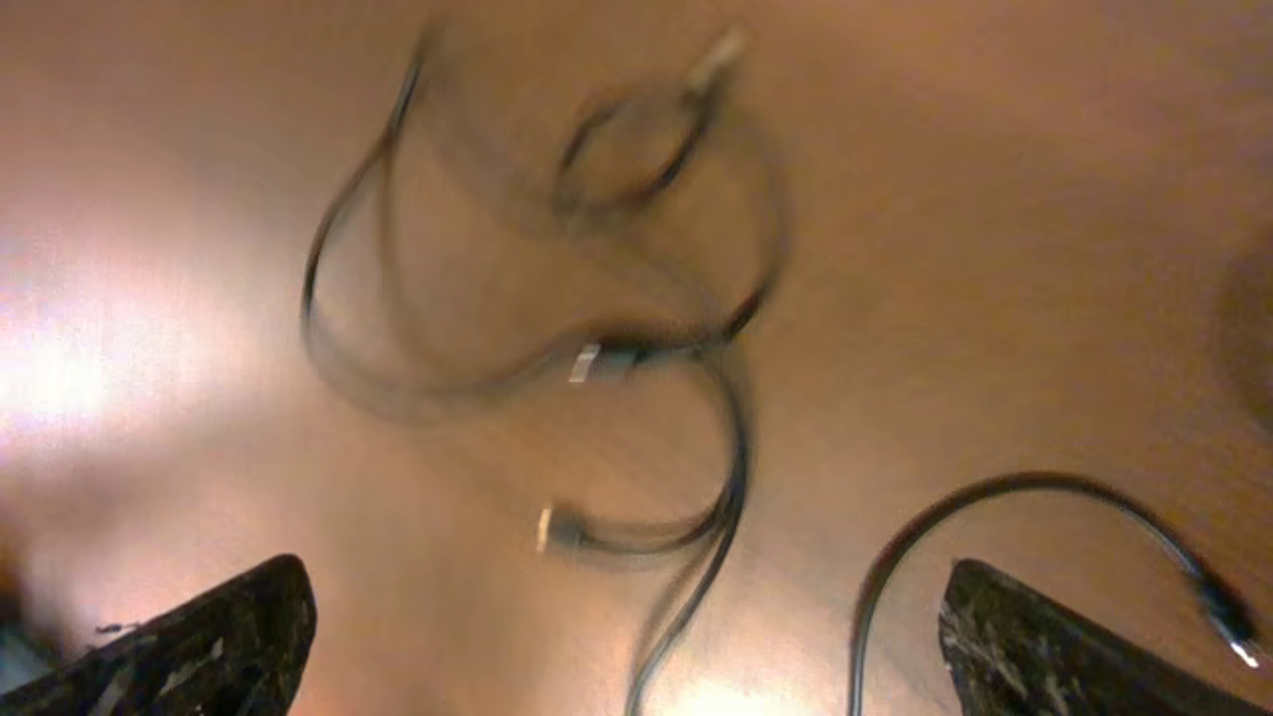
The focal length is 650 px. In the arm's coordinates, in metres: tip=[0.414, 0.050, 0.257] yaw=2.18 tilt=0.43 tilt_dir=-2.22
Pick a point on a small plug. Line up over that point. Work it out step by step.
Small plug: pixel (1222, 603)
Spot straight below the gripper: (701, 411)
Gap right in the image ≈ 0.263 m
Gap up in the image ≈ -0.091 m
Image right, in the arm's axes = (cos(yaw), sin(yaw)) = (cos(2.18), sin(2.18)) = (-0.572, 0.820)
Image up, in the arm's axes = (-sin(yaw), cos(yaw)) = (-0.820, -0.572)
Move = gap right × image right + gap up × image up = 0.263 × (-0.572, 0.820) + (-0.091) × (-0.820, -0.572) = (-0.076, 0.268) m
New position = tip + move = (0.414, 0.050) + (-0.076, 0.268) = (0.338, 0.318) m
Distance to move = √((-0.076)² + 0.268²) = 0.279 m
Lined up before the move (within 0.02 m)? 0.279 ≥ 0.02, so no
